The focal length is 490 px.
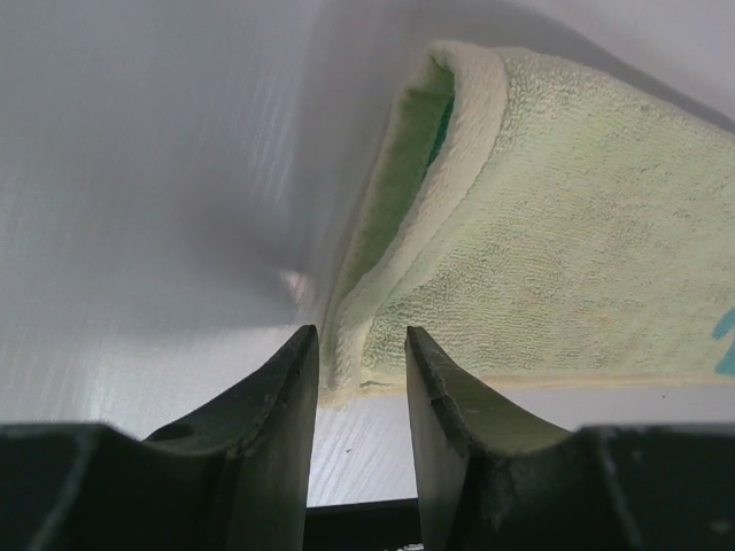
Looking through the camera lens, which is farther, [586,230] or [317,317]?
[586,230]

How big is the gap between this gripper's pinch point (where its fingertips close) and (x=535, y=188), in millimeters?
73

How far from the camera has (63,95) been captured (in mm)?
103

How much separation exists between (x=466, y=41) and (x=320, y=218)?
0.208 feet

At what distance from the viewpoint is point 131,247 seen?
0.405 ft

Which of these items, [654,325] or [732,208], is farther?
[654,325]

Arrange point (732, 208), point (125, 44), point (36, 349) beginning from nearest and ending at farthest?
1. point (125, 44)
2. point (36, 349)
3. point (732, 208)

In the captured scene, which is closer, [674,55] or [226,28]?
[226,28]

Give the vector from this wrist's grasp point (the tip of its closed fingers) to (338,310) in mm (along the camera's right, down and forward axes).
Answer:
(-7, -7, 5)

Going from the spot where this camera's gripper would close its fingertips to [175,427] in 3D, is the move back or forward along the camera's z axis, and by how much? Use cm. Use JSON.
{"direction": "back", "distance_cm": 7.3}

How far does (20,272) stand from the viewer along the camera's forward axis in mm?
115

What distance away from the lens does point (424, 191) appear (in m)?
0.127

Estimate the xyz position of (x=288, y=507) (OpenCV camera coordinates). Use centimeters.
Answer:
(-1.4, 4.0, 8.5)

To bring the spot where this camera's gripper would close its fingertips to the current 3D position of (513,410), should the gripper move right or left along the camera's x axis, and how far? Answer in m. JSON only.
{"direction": "right", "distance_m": 0.027}

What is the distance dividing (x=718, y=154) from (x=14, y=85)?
0.714 ft

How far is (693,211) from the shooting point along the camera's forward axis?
0.199m

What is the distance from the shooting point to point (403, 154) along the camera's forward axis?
13.6 centimetres

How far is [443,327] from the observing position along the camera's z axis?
0.570 feet

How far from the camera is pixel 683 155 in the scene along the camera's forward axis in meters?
0.174

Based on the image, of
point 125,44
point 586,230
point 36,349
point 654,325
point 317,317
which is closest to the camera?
point 125,44

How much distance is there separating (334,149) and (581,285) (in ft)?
0.390

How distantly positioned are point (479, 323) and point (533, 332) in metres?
0.031

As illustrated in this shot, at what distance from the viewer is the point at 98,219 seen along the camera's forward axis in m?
0.117

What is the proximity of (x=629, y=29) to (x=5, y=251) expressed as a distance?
0.188 m

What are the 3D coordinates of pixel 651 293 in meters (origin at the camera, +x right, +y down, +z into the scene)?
(0.128, 0.008, 0.221)

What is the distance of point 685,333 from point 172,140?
25.7 centimetres

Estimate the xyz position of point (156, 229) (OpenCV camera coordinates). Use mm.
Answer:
(-53, -12, 124)
